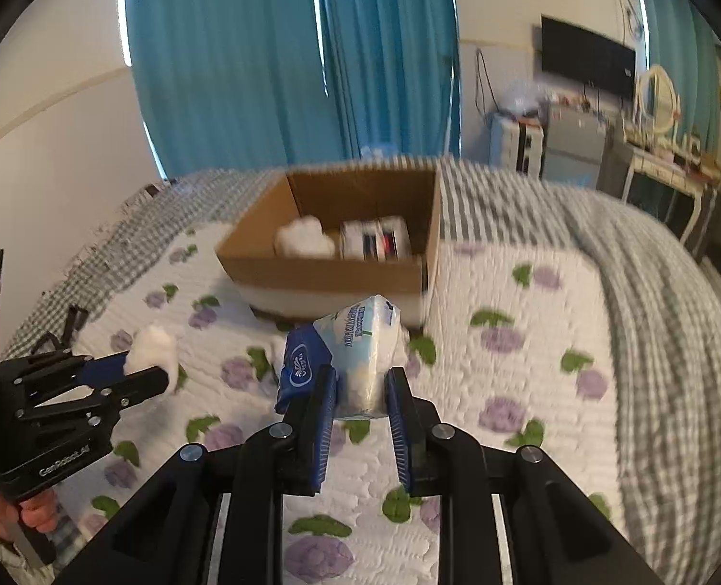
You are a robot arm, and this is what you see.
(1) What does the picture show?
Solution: Black grippers are working over a bed with a floral cover, one holding a blue and white plastic pack in front of an open cardboard box.
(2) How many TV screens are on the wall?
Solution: There is one TV screen on the wall.
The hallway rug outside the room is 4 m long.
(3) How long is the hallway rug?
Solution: The hallway rug is 4 m long.
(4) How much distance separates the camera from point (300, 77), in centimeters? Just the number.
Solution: 144.2
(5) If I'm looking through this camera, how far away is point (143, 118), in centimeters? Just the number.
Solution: 64.5
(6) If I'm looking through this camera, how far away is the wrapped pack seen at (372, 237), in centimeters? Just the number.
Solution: 34.1
